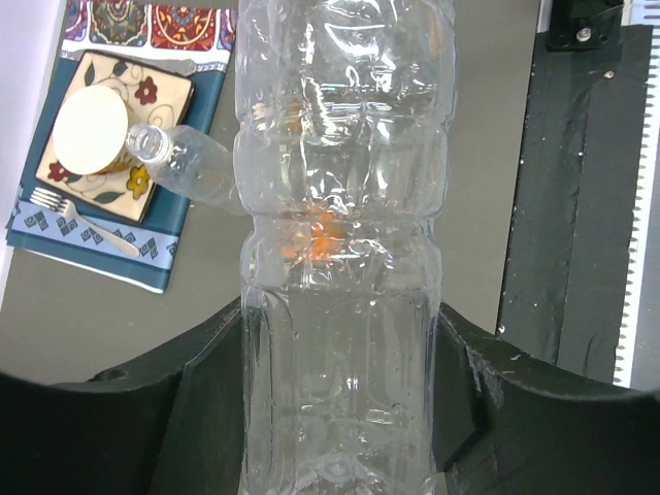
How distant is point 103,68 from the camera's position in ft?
1.925

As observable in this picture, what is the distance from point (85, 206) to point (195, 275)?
0.687ft

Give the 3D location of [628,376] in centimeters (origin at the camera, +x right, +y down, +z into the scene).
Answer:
(29.2, 12.8, 39.6)

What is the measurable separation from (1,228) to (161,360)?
735 mm

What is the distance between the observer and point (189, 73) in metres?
0.562

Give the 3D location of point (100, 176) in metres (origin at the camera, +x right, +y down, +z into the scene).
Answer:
(-0.336, -0.102, 0.572)

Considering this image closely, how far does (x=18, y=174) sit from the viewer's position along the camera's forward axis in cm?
63.4

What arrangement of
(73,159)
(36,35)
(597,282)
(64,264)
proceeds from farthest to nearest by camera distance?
(36,35) > (64,264) > (73,159) > (597,282)

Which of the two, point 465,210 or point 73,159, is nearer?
point 465,210

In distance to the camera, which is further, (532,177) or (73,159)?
(73,159)

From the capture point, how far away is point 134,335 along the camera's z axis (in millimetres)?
548

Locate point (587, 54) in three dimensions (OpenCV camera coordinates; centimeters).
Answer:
(27.7, -21.3, 43.7)

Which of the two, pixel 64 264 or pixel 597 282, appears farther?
pixel 64 264

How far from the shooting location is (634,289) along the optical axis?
40.4 centimetres

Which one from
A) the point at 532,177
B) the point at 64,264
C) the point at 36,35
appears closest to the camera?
the point at 532,177

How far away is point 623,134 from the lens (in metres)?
0.419

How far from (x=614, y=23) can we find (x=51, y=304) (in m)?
0.807

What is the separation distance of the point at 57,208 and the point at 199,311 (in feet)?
0.937

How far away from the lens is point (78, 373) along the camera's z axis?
566 mm

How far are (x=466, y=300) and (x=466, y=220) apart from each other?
0.296ft

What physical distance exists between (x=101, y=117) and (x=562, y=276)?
0.576 metres

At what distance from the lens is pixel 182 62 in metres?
0.568

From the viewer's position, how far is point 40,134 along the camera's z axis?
622 mm
